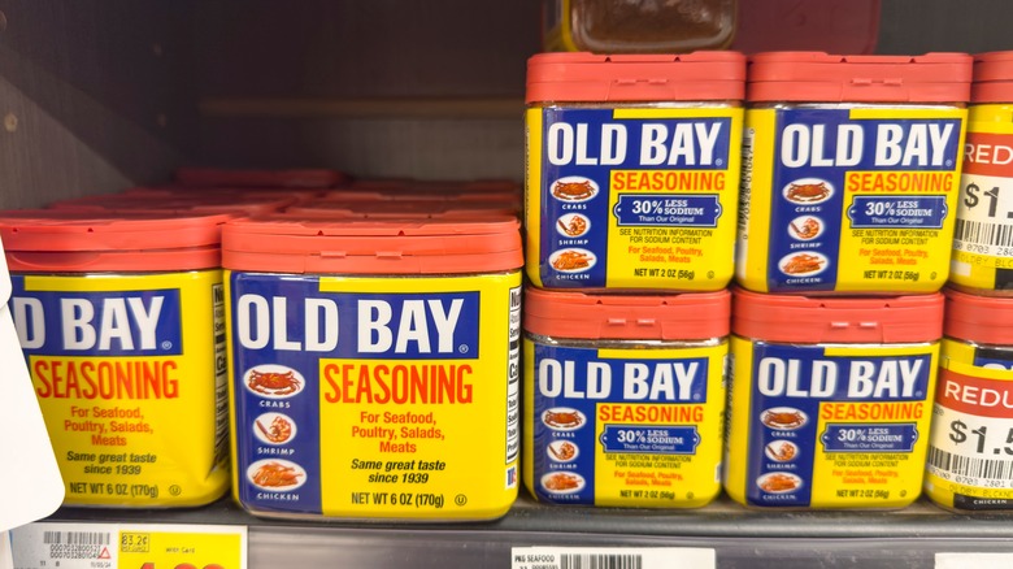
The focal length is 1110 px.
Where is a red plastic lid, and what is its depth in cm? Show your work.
Position in the image: (373, 246)
Endpoints: (222, 246), (518, 246)
Span in pixels = 518 − 222 = 296 px
Physical span ≈ 8.3 cm
Distance from the camera = focal length × physical span / span in pixels = 1110 × 8.3 / 296 = 31.1 cm
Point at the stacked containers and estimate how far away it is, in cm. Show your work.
Position in the image: (842, 239)
Endpoints: (814, 504), (865, 56)
Span in pixels = √((865 − 814)² + (504 − 56)²) = 451 px
Physical span ≈ 13.3 cm
Distance from the camera = focal length × physical span / span in pixels = 1110 × 13.3 / 451 = 32.7 cm
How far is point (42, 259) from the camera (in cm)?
31.8
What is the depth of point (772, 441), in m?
0.334
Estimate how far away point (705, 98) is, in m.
0.323
